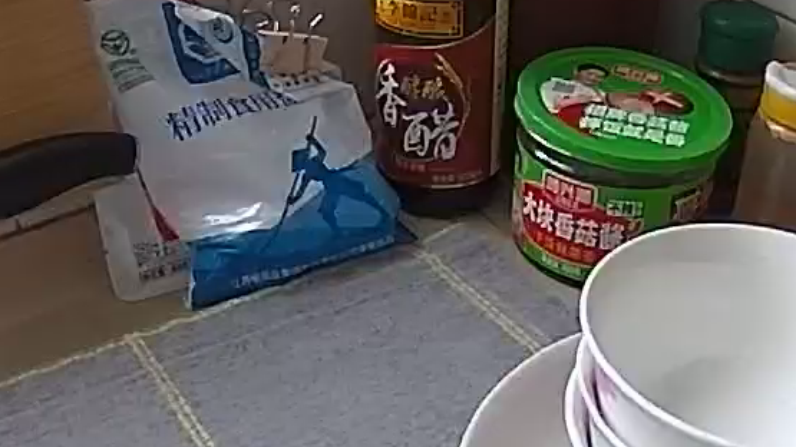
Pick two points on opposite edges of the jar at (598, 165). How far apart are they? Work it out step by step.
True span ~ 8.8 cm
Opposite edges: (516, 164), (715, 167)
Apparent span = sqrt((715 - 516)**2 + (167 - 164)**2) = 199 px
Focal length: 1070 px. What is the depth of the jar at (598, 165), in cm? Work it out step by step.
Distance from the camera = focal length * true span / apparent span = 1070 * 8.8 / 199 = 47.3 cm
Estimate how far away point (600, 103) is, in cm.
47.1
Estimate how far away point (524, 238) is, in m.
0.49
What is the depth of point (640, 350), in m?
0.31
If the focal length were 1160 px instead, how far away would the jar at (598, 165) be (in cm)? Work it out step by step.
Distance from the camera = focal length * true span / apparent span = 1160 * 8.8 / 199 = 51.3 cm
